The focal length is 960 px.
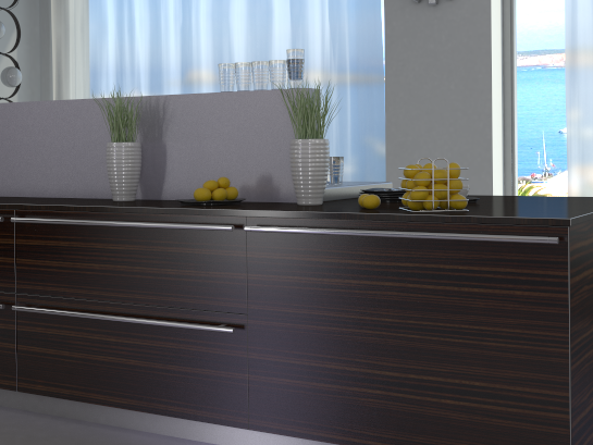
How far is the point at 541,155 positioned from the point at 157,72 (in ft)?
10.1

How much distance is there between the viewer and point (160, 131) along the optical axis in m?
4.07

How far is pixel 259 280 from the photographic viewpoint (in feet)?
10.9

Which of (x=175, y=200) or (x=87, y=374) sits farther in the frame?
(x=175, y=200)

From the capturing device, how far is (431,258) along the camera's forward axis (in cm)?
303

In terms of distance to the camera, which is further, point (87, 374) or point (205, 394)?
point (87, 374)

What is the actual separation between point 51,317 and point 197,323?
70 centimetres

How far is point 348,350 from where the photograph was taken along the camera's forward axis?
3190mm

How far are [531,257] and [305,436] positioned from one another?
0.99 m

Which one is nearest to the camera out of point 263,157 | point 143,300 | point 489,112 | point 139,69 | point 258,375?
point 258,375

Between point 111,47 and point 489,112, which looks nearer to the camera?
point 489,112

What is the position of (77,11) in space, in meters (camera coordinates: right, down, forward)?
(-1.86, -1.79, 8.03)

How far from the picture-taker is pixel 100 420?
3792 millimetres

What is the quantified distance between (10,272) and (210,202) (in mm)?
938

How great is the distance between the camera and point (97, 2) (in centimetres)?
792

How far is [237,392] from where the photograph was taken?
341 centimetres

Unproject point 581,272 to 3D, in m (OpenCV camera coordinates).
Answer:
(0.86, 0.15, 2.97)

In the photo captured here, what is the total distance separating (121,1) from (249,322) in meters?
5.07

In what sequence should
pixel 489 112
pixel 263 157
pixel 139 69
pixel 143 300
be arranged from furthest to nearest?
pixel 139 69
pixel 489 112
pixel 263 157
pixel 143 300

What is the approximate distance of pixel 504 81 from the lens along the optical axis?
21.4ft

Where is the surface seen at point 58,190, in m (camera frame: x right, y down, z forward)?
(-1.09, -0.14, 4.37)

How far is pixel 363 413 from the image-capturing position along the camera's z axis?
318 cm

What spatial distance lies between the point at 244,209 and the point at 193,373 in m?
0.63
